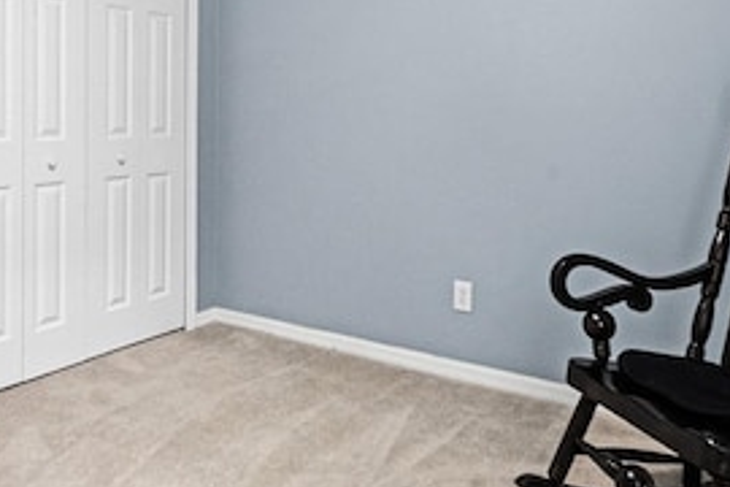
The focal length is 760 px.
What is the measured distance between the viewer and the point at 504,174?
3.04 m

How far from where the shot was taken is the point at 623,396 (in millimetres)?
1909

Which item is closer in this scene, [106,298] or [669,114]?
[669,114]

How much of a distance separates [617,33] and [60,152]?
86.9 inches

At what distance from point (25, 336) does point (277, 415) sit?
1051 mm

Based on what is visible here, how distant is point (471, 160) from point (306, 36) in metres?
0.99

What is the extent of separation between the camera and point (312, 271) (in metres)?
3.60

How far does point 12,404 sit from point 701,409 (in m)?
2.25

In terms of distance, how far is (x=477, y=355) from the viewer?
322 centimetres

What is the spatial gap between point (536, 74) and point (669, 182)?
1.99 feet

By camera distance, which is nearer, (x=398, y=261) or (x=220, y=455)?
(x=220, y=455)

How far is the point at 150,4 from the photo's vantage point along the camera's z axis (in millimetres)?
3315

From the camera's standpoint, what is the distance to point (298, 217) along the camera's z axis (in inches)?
142

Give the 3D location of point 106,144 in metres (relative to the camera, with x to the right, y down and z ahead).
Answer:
(-1.13, -0.43, 3.23)

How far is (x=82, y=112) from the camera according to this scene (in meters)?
3.09

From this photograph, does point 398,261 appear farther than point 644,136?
Yes

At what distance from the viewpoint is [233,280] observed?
3.87m

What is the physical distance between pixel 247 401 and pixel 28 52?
1.57 metres

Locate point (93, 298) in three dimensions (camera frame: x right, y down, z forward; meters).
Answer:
(-1.17, 0.22, 3.27)

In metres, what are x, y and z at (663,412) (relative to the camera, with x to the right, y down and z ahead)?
(0.66, 0.36, 1.87)

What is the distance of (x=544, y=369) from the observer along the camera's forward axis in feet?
10.1
